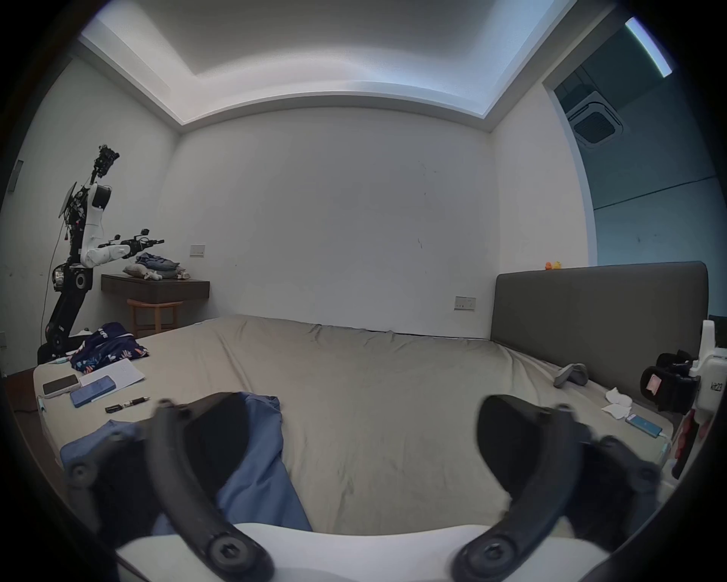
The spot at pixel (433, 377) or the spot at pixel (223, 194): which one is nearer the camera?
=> spot at pixel (433, 377)
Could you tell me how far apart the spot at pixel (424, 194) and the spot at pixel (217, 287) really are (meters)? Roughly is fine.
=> 1.7
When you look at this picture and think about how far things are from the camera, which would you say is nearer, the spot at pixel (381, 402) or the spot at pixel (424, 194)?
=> spot at pixel (381, 402)
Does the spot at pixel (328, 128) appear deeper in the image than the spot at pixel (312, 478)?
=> yes
